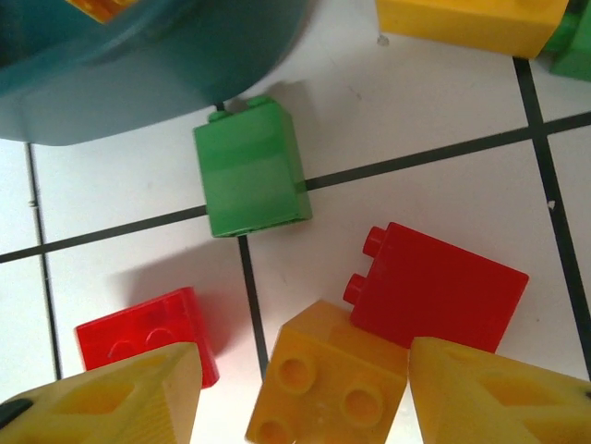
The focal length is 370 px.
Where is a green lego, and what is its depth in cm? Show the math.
Position in the image: (247, 148)
Edges: (238, 113), (263, 228)
Apparent size = √((263 − 238)² + (228 − 113)²) = 118 px
Physical size ≈ 3.8 cm
Distance = focal length × physical size ÷ apparent size = 370 × 3.8 ÷ 118 = 11.9 cm
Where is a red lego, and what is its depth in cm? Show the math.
Position in the image: (426, 287)
Edges: (369, 273), (506, 327)
Apparent size = √((506 − 369)² + (327 − 273)²) = 147 px
Physical size ≈ 3.8 cm
Distance = focal length × physical size ÷ apparent size = 370 × 3.8 ÷ 147 = 9.6 cm
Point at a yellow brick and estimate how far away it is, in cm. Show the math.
Position in the image: (508, 27)
Edges: (380, 29), (555, 29)
Apparent size = 555 − 380 = 175 px
Physical size ≈ 4.9 cm
Distance = focal length × physical size ÷ apparent size = 370 × 4.9 ÷ 175 = 10.4 cm
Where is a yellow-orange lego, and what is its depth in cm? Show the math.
Position in the image: (335, 381)
Edges: (268, 365), (396, 407)
Apparent size = √((396 − 268)² + (407 − 365)²) = 135 px
Physical size ≈ 3.1 cm
Distance = focal length × physical size ÷ apparent size = 370 × 3.1 ÷ 135 = 8.5 cm
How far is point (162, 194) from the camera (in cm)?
14.6
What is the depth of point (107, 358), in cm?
12.5
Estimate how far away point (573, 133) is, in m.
0.104
